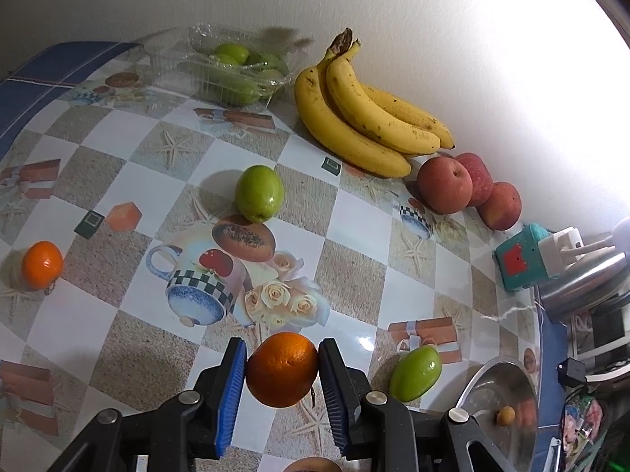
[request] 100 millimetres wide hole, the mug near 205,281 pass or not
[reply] Yep.
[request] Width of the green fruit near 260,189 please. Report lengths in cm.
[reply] 3.9 centimetres.
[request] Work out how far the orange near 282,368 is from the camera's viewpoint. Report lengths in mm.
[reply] 111 millimetres.
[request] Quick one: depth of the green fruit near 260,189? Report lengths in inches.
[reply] 8.1 inches.
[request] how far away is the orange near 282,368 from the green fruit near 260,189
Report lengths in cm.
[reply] 14.2 centimetres.
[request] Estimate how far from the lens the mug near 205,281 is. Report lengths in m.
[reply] 0.204 metres.
